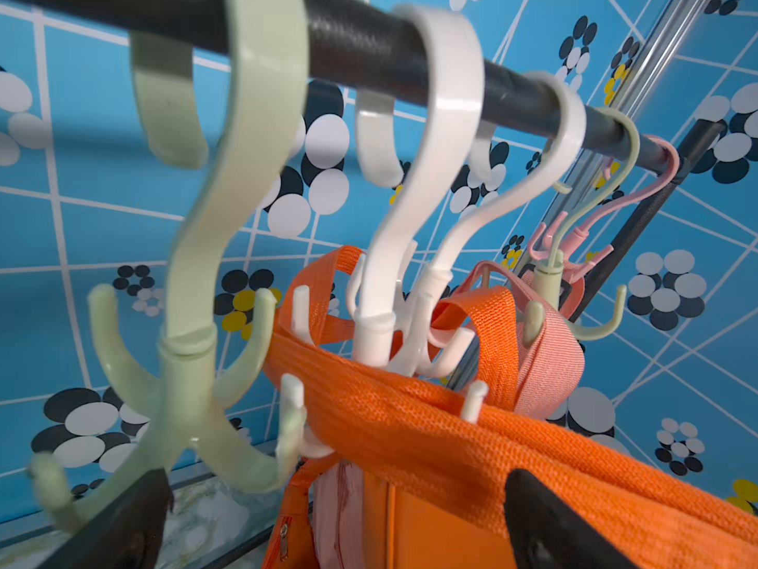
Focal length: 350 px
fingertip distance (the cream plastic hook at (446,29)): 11cm.
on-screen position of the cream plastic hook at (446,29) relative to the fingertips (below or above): Above.
